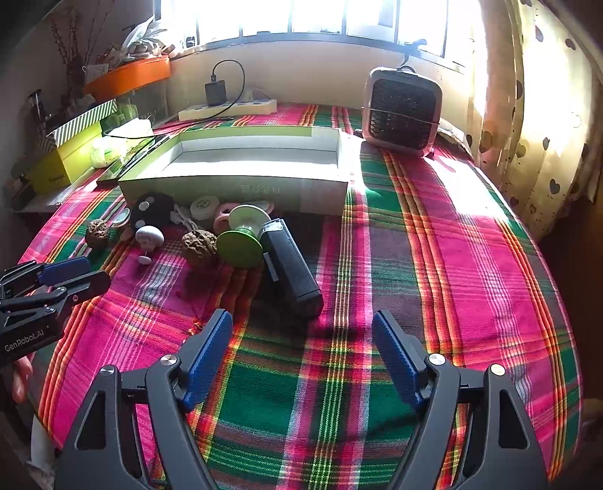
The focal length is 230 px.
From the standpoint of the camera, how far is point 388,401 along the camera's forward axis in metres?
0.10

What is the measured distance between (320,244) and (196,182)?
0.405 feet

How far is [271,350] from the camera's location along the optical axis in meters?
0.12

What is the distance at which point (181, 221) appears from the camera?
0.18 metres

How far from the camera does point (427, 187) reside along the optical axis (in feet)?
0.83

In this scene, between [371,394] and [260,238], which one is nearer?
[371,394]

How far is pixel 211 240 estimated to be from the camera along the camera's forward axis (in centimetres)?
15.9

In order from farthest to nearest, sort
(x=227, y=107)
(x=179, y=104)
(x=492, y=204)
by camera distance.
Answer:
(x=179, y=104) → (x=227, y=107) → (x=492, y=204)

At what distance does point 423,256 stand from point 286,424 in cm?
16.0

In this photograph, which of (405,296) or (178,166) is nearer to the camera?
(405,296)

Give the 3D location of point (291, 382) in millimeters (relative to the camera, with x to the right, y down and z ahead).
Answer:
(-5, 70, 111)

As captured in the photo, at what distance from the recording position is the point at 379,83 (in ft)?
0.83

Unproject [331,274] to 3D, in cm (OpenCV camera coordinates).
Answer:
(2.2, 1.5, 16.3)

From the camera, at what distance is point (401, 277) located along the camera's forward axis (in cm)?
16.0

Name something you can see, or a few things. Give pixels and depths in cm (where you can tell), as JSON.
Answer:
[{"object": "small heater", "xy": [401, 111], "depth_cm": 26.7}, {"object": "orange tub", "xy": [128, 77]}, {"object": "green spool", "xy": [241, 238], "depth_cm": 14.5}, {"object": "black cylinder speaker", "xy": [292, 264], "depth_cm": 13.4}, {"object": "round white tin", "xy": [204, 205], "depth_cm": 18.6}]

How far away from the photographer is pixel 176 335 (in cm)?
12.6

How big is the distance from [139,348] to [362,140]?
401 millimetres

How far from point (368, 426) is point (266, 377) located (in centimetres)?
6.2
